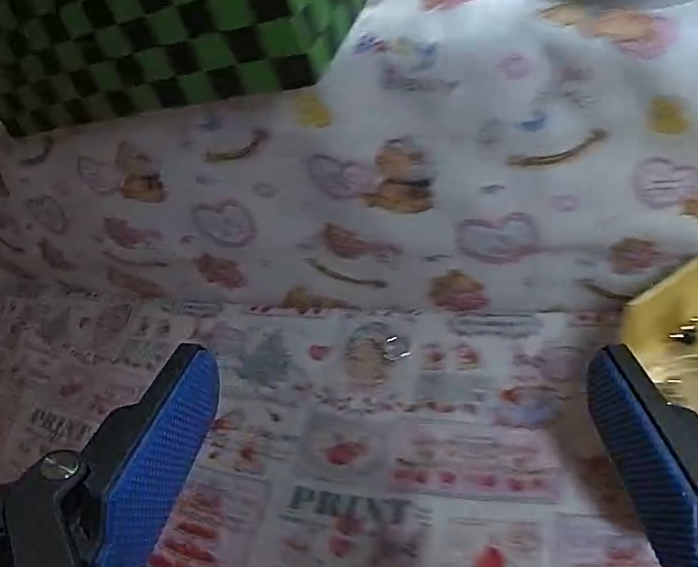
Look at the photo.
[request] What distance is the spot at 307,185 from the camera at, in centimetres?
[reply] It's 24.3 centimetres away.
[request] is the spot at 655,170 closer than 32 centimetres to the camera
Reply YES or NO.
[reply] YES
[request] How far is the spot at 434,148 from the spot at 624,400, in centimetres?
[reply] 14.1 centimetres or so.
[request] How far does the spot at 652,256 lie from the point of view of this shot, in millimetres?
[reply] It's 222 millimetres away.
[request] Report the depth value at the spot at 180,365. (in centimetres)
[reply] I'd estimate 10.9 centimetres.
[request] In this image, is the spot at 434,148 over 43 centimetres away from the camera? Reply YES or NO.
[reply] NO
